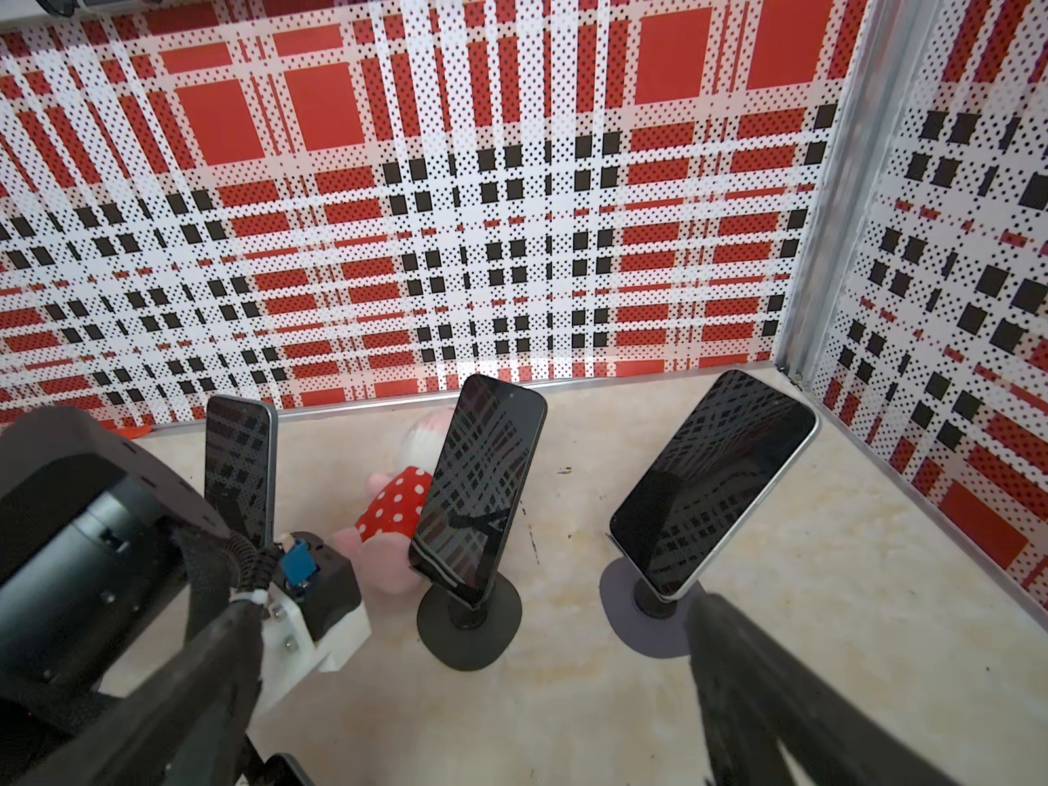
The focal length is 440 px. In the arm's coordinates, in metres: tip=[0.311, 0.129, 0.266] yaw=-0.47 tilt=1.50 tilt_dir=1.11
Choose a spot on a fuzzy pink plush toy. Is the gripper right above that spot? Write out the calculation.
Fuzzy pink plush toy: at (373, 542)
Spot straight below the gripper: below the image
Error right in the image ≈ -0.099 m
Error up in the image ≈ 0.179 m
Image right, in the arm's axes = (cos(yaw), sin(yaw)) = (cos(-0.47), sin(-0.47)) = (0.892, -0.453)
Image up, in the arm's axes = (-sin(yaw), cos(yaw)) = (0.453, 0.892)
Move = error right × image right + error up × image up = -0.099 × (0.892, -0.453) + 0.179 × (0.453, 0.892) = (-0.007, 0.205) m
New position = tip + move = (0.311, 0.129) + (-0.007, 0.205) = (0.304, 0.334) m
Length of the move = √((-0.007)² + 0.205²) = 0.205 m
Lined up (within 0.02 m)? 0.205 ≥ 0.02, so no
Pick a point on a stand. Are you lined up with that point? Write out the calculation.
Stand: at (464, 636)
Spot straight below the gripper: below the image
Error right in the image ≈ -0.038 m
Error up in the image ≈ 0.147 m
Image right, in the arm's axes = (cos(yaw), sin(yaw)) = (cos(-0.47), sin(-0.47)) = (0.892, -0.453)
Image up, in the arm's axes = (-sin(yaw), cos(yaw)) = (0.453, 0.892)
Move = error right × image right + error up × image up = -0.038 × (0.892, -0.453) + 0.147 × (0.453, 0.892) = (0.033, 0.148) m
New position = tip + move = (0.311, 0.129) + (0.033, 0.148) = (0.344, 0.277) m
Length of the move = √(0.033² + 0.148²) = 0.152 m
Lined up (within 0.02 m)? 0.152 ≥ 0.02, so no
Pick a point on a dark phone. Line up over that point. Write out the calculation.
Dark phone: at (242, 424)
Spot straight below the gripper: below the image
Error right in the image ≈ -0.192 m
Error up in the image ≈ 0.229 m
Image right, in the arm's axes = (cos(yaw), sin(yaw)) = (cos(-0.47), sin(-0.47)) = (0.892, -0.453)
Image up, in the arm's axes = (-sin(yaw), cos(yaw)) = (0.453, 0.892)
Move = error right × image right + error up × image up = -0.192 × (0.892, -0.453) + 0.229 × (0.453, 0.892) = (-0.068, 0.291) m
New position = tip + move = (0.311, 0.129) + (-0.068, 0.291) = (0.243, 0.420) m
Length of the move = √((-0.068)² + 0.291²) = 0.299 m
Lined up before moving (within 0.02 m)? 0.299 ≥ 0.02, so no
